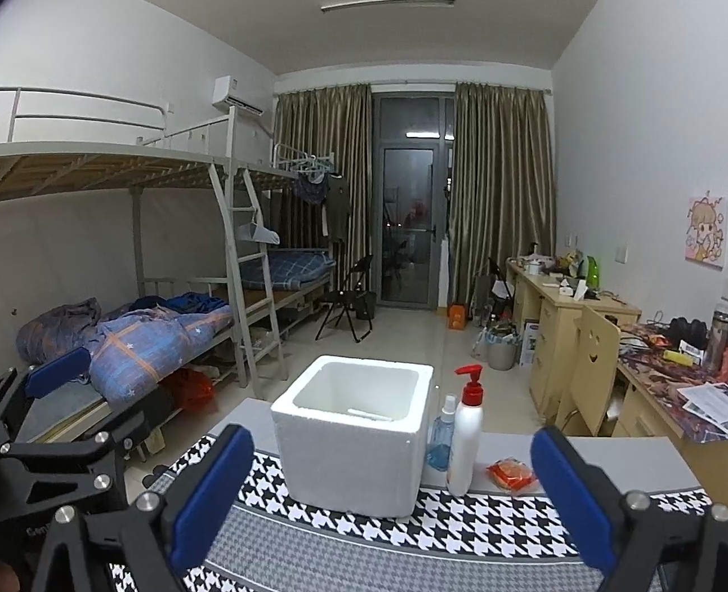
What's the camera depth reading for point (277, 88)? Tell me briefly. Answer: Point (277, 88) lies at roughly 3.88 metres from the camera.
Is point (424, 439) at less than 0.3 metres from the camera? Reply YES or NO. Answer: NO
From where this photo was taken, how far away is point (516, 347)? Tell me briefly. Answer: Point (516, 347) lies at roughly 2.48 metres from the camera.
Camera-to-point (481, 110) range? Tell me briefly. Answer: The camera is separated from point (481, 110) by 3.34 metres.
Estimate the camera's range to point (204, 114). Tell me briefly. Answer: Point (204, 114) sits 2.82 metres from the camera.
